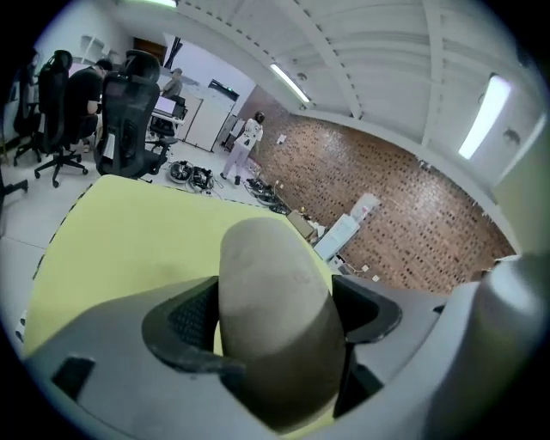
Question: Looking at this photo, would you say the surface at (339, 236) is nearer to the camera than the surface at (341, 194)?
Answer: Yes

Question: Camera-to-person at (250, 138) range? In meters, please.
Answer: Maybe 2.25 metres.

Question: How far from the camera would you say the surface at (342, 137) is? In meters, please.
Answer: Its depth is about 2.43 metres.

Question: Give an estimate of the distance between the person at (250, 138) and the surface at (231, 143). In meters, please.
Answer: It's about 4.14 metres.

Question: camera distance: the surface at (325, 248) less than the surface at (231, 143)?
Answer: Yes

Question: Identify the one closer to the camera: the surface at (253, 174) or the surface at (232, 173).
Answer: The surface at (232, 173) is nearer the lens.

